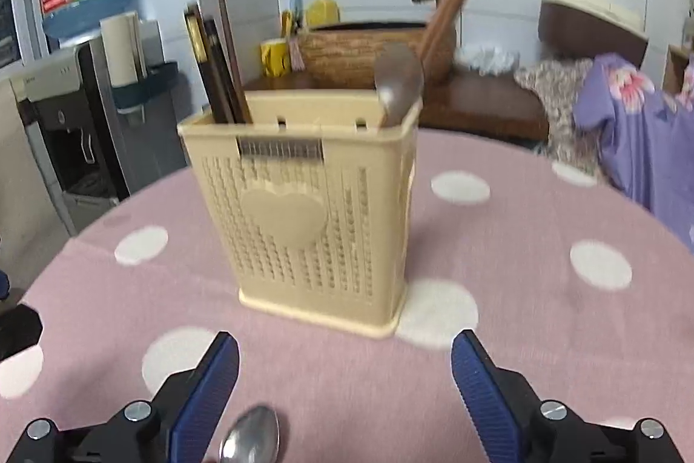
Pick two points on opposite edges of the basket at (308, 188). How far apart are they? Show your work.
True span ≈ 17.0 cm
Edges: (283, 315), (301, 90)
Apparent span = √((301 - 283)² + (315 - 90)²) = 226 px
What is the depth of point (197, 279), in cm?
33.0
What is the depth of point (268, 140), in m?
0.19
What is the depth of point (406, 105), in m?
0.20
